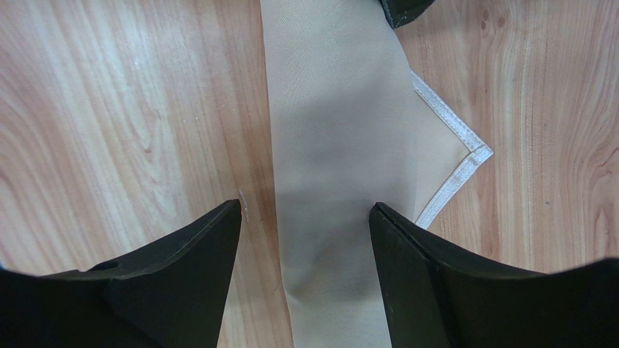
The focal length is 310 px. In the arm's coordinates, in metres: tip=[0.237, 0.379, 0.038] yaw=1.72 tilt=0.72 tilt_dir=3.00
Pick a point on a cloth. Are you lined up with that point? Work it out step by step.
Cloth: at (375, 144)
Going straight down, the gripper lands at: (300, 204)
Error right in the picture ≈ 0.037 m
Error up in the picture ≈ 0.029 m
Picture right, in the arm's axes = (cos(yaw), sin(yaw)) = (cos(1.72), sin(1.72)) = (-0.149, 0.989)
Picture up, in the arm's axes = (-sin(yaw), cos(yaw)) = (-0.989, -0.149)
Move = error right * picture right + error up * picture up = 0.037 * (-0.149, 0.989) + 0.029 * (-0.989, -0.149) = (-0.034, 0.032) m
New position = tip + move = (0.237, 0.379) + (-0.034, 0.032) = (0.203, 0.411) m
Length of the move = sqrt((-0.034)^2 + 0.032^2) = 0.047 m
Lined up (within 0.02 m)? 0.047 >= 0.02, so no
